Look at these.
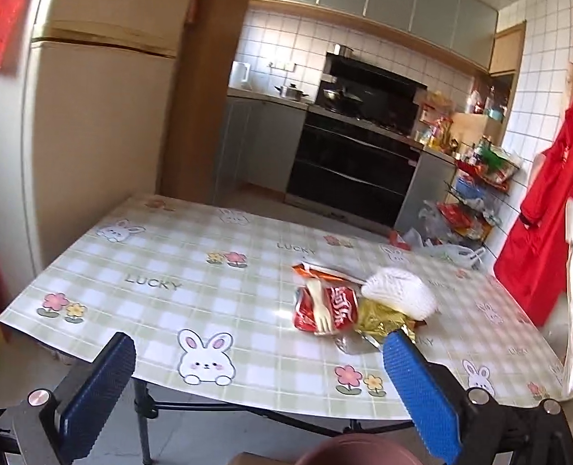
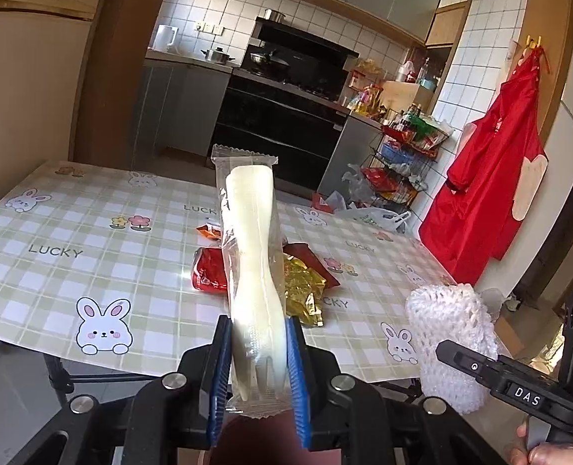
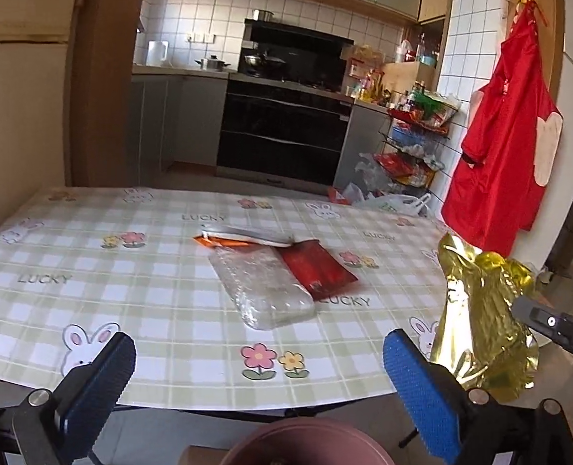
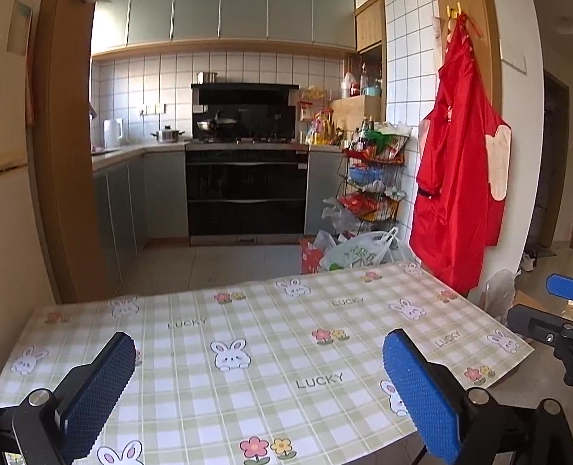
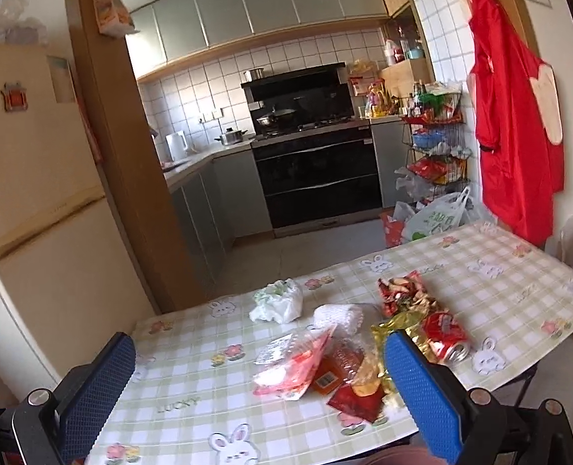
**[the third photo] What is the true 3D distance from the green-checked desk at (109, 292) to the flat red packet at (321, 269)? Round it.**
33 cm.

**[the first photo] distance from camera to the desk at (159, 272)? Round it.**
49 cm.

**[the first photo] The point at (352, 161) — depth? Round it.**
223 cm.

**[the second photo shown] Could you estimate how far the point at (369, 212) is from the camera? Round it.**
172 cm.

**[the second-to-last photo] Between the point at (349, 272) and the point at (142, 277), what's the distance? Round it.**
138 cm.

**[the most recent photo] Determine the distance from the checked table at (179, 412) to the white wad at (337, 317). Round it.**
36 cm.

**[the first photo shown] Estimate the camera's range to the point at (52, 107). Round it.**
41 cm.

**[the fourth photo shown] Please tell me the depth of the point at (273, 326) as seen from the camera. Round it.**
68 cm.

